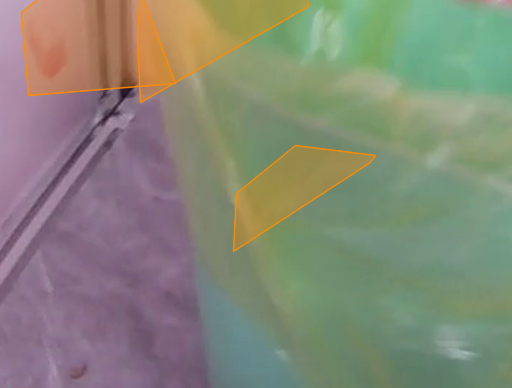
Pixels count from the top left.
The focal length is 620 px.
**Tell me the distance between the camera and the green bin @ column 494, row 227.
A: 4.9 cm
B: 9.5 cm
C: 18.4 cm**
B

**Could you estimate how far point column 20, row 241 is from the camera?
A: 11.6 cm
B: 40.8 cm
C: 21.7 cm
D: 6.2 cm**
B

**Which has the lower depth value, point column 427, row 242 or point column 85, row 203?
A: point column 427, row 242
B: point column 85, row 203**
A

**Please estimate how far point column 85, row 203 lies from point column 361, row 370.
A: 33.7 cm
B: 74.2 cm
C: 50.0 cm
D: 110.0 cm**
A

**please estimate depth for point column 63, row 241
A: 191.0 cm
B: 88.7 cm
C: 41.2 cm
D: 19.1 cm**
C

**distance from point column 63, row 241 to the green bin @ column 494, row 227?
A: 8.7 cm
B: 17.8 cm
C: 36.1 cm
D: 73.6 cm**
C

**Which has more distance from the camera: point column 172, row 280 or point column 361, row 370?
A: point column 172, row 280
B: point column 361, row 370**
A

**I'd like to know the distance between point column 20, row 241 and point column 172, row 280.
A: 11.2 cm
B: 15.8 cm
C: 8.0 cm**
A

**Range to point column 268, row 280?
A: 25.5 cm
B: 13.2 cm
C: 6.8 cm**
B

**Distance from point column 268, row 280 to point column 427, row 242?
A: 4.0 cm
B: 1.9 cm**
A

